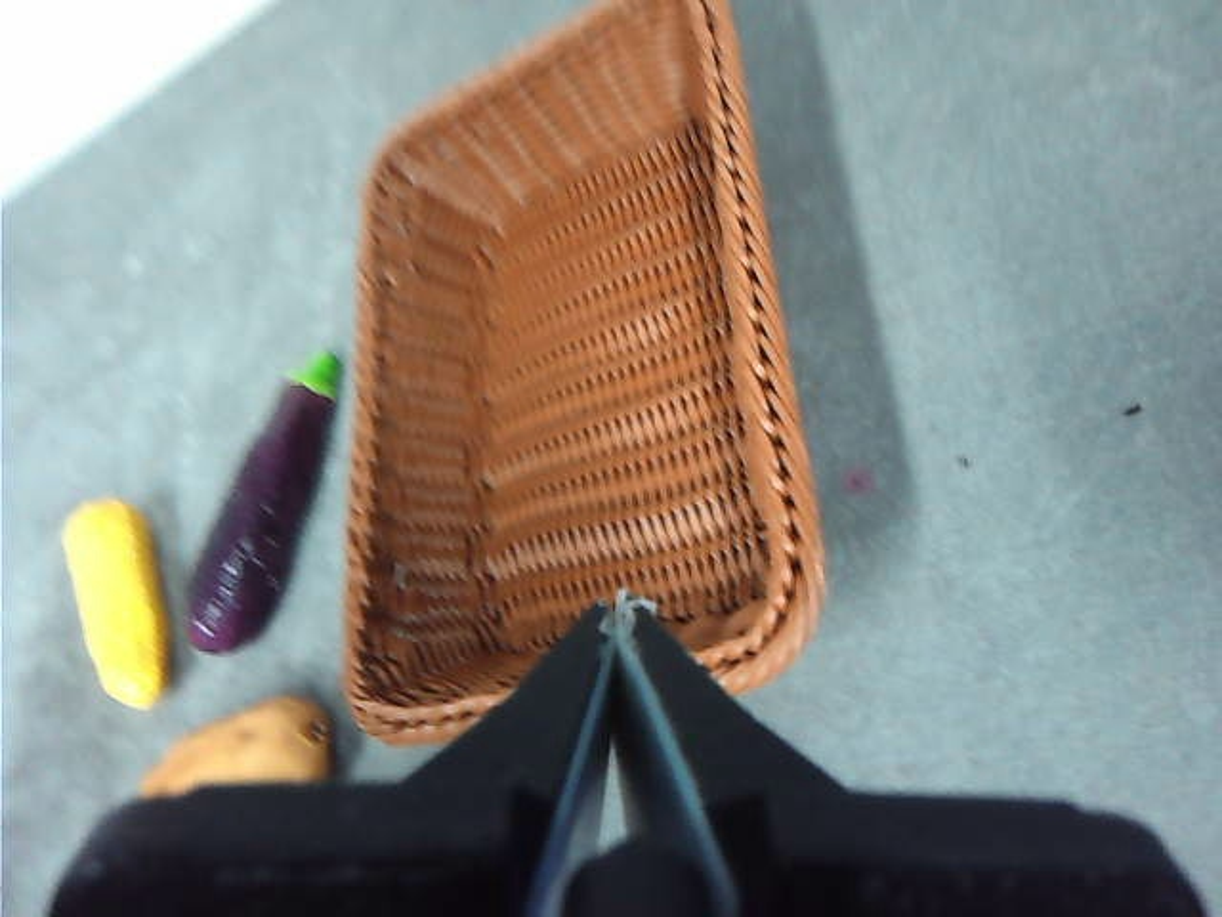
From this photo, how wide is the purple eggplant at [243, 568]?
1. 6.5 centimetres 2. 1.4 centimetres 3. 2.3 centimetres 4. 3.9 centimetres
4. 3.9 centimetres
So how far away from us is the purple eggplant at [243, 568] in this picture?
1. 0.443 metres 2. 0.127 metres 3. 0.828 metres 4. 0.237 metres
1. 0.443 metres
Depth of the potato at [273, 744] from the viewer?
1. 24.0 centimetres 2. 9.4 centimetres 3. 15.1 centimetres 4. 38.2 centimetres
4. 38.2 centimetres
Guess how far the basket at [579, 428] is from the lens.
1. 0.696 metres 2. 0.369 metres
2. 0.369 metres
